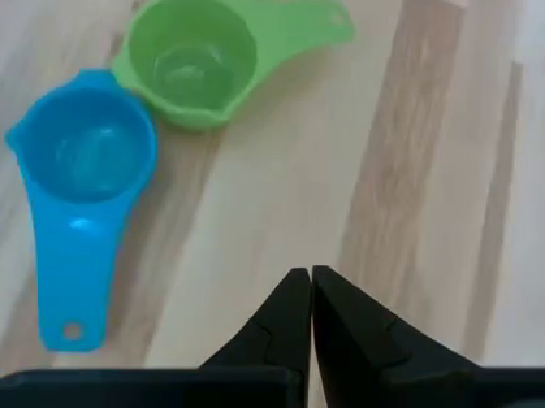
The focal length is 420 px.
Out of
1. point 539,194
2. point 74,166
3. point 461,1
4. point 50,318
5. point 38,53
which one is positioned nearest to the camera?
point 50,318

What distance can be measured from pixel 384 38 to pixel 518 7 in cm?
11.6

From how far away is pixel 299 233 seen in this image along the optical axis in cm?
25.2

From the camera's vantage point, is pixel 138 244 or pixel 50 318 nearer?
pixel 50 318

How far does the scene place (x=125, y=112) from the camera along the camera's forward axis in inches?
8.61

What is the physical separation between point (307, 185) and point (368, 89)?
80 millimetres

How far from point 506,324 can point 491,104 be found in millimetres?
149

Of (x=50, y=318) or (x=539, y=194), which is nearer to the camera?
(x=50, y=318)

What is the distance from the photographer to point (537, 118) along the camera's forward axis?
0.299 m

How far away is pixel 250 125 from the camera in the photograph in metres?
0.260

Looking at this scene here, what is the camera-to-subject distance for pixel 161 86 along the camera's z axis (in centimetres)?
24.8

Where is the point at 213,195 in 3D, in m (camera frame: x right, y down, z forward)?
(-0.034, -0.005, 0.247)

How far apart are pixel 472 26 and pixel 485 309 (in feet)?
0.657

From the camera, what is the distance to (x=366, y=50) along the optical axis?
28.6 centimetres

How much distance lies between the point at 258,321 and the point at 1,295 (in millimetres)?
202

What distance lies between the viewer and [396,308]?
0.252 meters

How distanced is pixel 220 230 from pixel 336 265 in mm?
72

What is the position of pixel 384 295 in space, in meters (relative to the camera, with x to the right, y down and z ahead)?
(0.067, 0.055, 0.253)

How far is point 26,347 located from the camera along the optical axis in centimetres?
21.4

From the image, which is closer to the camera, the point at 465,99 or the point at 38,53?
the point at 38,53

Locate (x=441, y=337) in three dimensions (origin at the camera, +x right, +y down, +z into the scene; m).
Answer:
(0.103, 0.081, 0.254)

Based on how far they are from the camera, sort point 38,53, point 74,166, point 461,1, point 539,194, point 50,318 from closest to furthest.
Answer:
point 50,318, point 74,166, point 38,53, point 539,194, point 461,1

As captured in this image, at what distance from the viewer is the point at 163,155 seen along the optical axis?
247 millimetres
